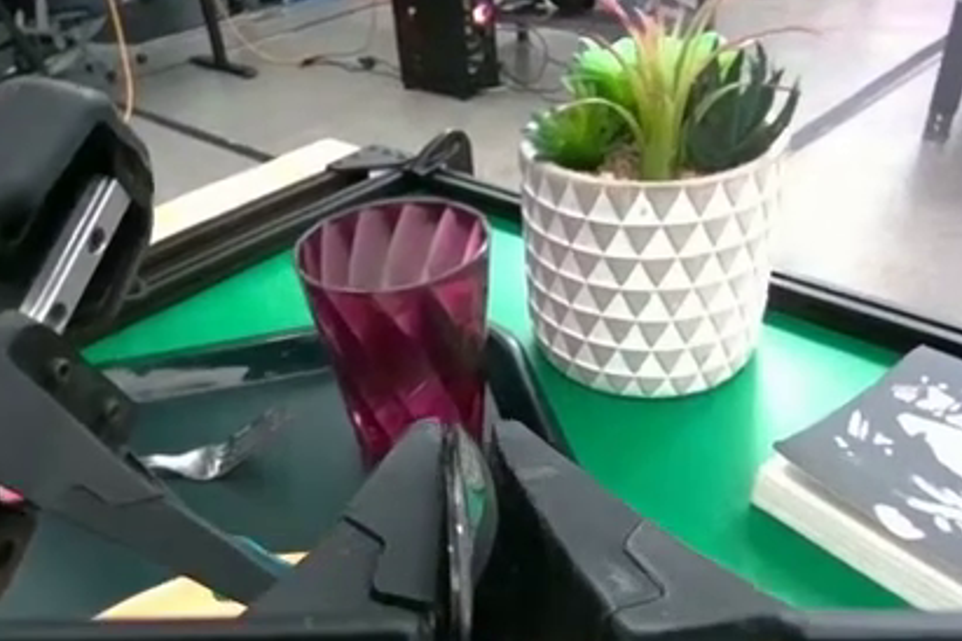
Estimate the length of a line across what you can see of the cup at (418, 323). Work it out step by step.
Real size ≈ 7.3 cm
Endpoints: (326, 347), (485, 307)
Size in the image = √((485 − 326)² + (347 − 307)²) = 164 px
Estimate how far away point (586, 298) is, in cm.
38.1
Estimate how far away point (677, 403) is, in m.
0.396
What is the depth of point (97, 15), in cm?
372.7
